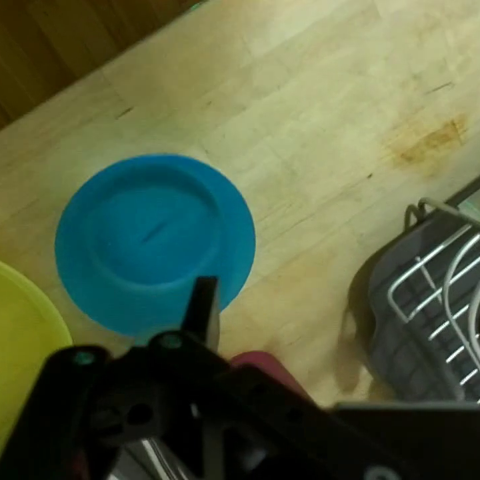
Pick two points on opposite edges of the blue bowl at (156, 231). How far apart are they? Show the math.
Actual size ~ 12.9 cm
Opposite edges: (62, 281), (245, 203)
Size in pixels = sqrt((245 - 62)**2 + (281 - 203)**2) = 199 px
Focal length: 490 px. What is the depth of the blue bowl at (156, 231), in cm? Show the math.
Distance = focal length * actual size / size in pixels = 490 * 12.9 / 199 = 31.8 cm
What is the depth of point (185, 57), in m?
0.297
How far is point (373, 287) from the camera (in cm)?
38.6
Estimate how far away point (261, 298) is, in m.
0.385
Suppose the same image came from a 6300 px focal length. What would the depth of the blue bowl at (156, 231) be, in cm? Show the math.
Distance = focal length * actual size / size in pixels = 6300 * 12.9 / 199 = 408.4 cm
